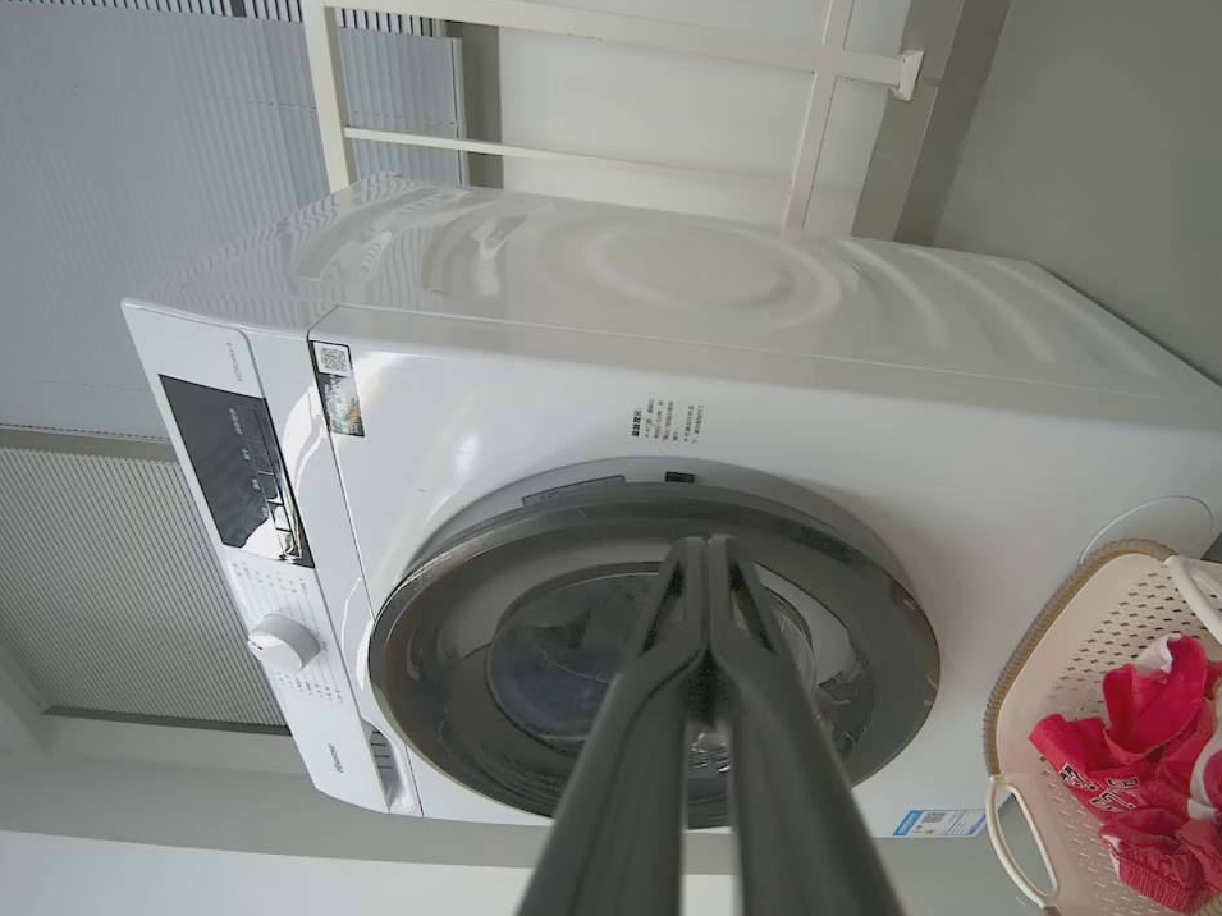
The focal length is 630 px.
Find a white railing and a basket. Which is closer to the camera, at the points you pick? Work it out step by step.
White railing: at (822, 56), depth ≈ 103.6 cm
Basket: at (1140, 594), depth ≈ 47.2 cm
Compare the depths: 47.2 < 103.6
Closer: basket
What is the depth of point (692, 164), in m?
1.218
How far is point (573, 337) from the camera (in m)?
0.439
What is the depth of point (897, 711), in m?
0.545
